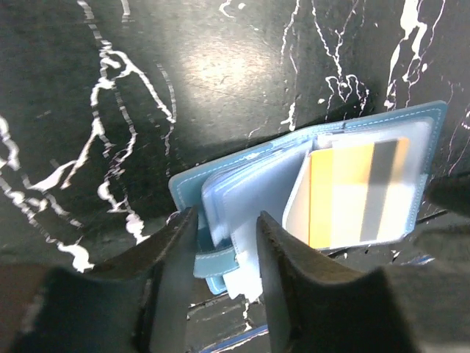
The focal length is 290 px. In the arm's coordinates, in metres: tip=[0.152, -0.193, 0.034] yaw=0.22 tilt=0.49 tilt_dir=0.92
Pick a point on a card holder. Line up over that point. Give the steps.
Card holder: pixel (255, 179)
Where the gripper would land: (226, 214)
Offset right in the picture: about 0.019 m
Offset up in the picture: about 0.014 m
Picture right, in the arm's axes = (cos(yaw), sin(yaw)) = (cos(0.22), sin(0.22)) = (0.976, 0.218)
Picture up, in the arm's axes = (-sin(yaw), cos(yaw)) = (-0.218, 0.976)
Move = offset right * picture right + offset up * picture up = 0.019 * (0.976, 0.218) + 0.014 * (-0.218, 0.976) = (0.015, 0.018) m
Target = tip + move = (0.152, -0.193) + (0.015, 0.018) = (0.167, -0.175) m
Distance to move = sqrt(0.015^2 + 0.018^2) = 0.023 m
Lined up to begin with (within 0.02 m)? 0.023 >= 0.02, so no
